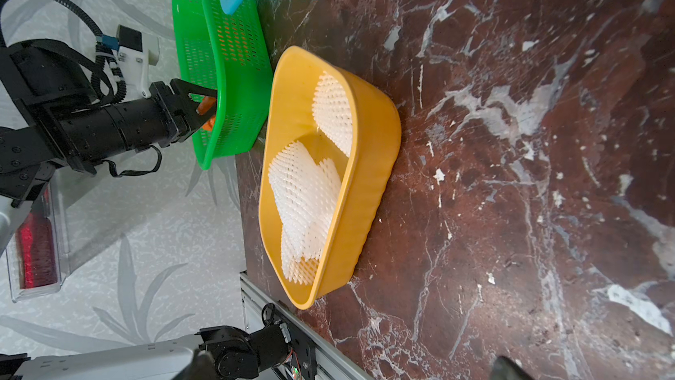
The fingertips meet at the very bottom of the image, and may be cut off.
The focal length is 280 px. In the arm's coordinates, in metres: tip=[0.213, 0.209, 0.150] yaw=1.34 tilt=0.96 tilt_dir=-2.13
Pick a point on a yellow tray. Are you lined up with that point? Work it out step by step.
Yellow tray: at (365, 171)
Where the gripper would land if it went straight down: (531, 267)
Error right in the image ≈ -0.111 m
Error up in the image ≈ 0.052 m
Image right, in the arm's axes = (cos(yaw), sin(yaw)) = (cos(1.34), sin(1.34)) = (0.229, 0.973)
Image up, in the arm's axes = (-sin(yaw), cos(yaw)) = (-0.973, 0.229)
Move = error right × image right + error up × image up = -0.111 × (0.229, 0.973) + 0.052 × (-0.973, 0.229) = (-0.076, -0.096) m
Goal = tip + move = (0.213, 0.209) + (-0.076, -0.096) = (0.137, 0.113) m
Distance to move = √((-0.076)² + (-0.096)²) = 0.122 m
Lined up (within 0.02 m)? 0.122 ≥ 0.02, so no
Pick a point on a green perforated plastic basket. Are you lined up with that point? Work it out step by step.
Green perforated plastic basket: at (221, 45)
Where the gripper would land if it went straight down: (531, 267)
Error right in the image ≈ -0.371 m
Error up in the image ≈ 0.197 m
Image right, in the arm's axes = (cos(yaw), sin(yaw)) = (cos(1.34), sin(1.34)) = (0.229, 0.973)
Image up, in the arm's axes = (-sin(yaw), cos(yaw)) = (-0.973, 0.229)
Move = error right × image right + error up × image up = -0.371 × (0.229, 0.973) + 0.197 × (-0.973, 0.229) = (-0.277, -0.316) m
Goal = tip + move = (0.213, 0.209) + (-0.277, -0.316) = (-0.064, -0.107) m
Distance to move = √((-0.277)² + (-0.316)²) = 0.420 m
Lined up (within 0.02 m)? 0.420 ≥ 0.02, so no
